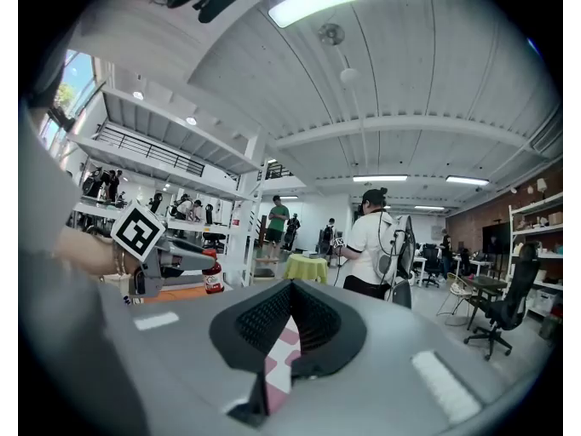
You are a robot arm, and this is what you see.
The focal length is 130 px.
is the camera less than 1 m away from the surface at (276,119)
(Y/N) N
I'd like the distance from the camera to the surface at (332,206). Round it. 4.6 m
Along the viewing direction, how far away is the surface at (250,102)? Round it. 1.5 m
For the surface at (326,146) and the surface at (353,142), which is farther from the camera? the surface at (326,146)
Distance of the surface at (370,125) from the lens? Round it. 1.4 m
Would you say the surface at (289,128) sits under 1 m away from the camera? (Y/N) N
